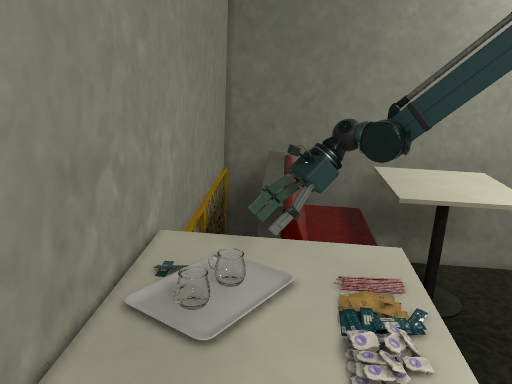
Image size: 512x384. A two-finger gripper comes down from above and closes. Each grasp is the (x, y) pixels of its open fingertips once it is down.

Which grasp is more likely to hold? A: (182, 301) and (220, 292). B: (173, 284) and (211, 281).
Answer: B

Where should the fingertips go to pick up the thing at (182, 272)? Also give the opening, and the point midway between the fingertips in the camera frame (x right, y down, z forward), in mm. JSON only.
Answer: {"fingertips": [[173, 285], [212, 284]], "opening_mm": 90, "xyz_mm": [-146, 217, 1042]}

